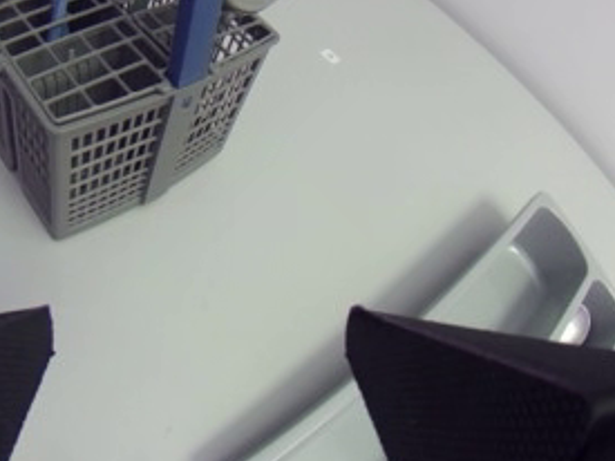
[request] Guess how far the spot at pixel x=30, y=300 is from the lens.
[reply] 26.7 centimeters
[request] Guess how far the spot at pixel x=142, y=182 is from the lens.
[reply] 29.6 centimeters
[request] Guess how far the spot at pixel x=12, y=238 is from the lens.
[reply] 27.8 centimeters
[request] Guess how far the spot at pixel x=459, y=372 is from the lens.
[reply] 7.1 centimeters
[request] Guess how far the spot at pixel x=410, y=236 is from the lens.
[reply] 41.1 centimeters
[request] Guess how far the spot at pixel x=231, y=101 is from the lens.
[reply] 29.7 centimeters
